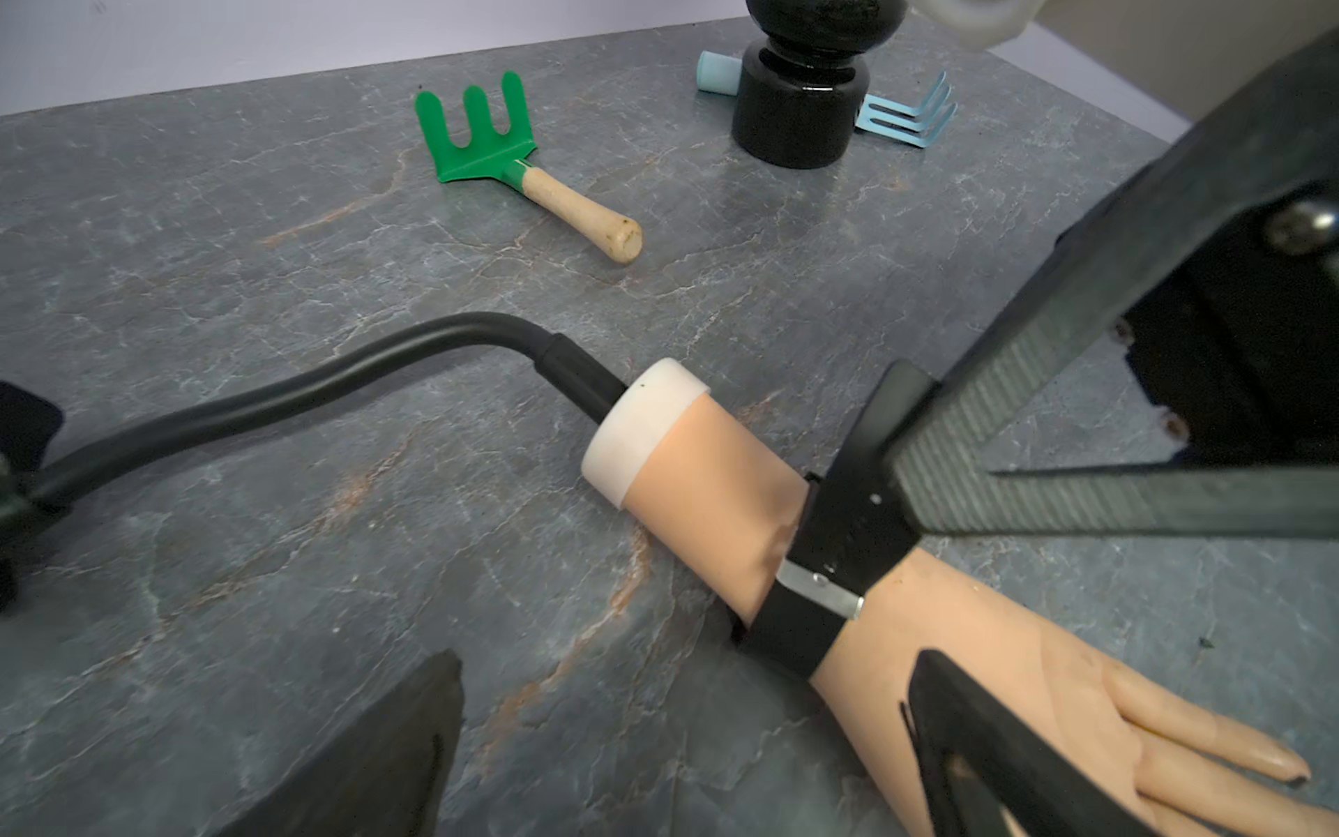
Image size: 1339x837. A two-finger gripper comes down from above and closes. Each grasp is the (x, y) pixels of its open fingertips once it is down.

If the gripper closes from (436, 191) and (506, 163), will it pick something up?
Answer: No

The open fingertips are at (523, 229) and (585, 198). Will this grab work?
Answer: Yes

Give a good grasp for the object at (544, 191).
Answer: [[471, 200], [556, 168]]

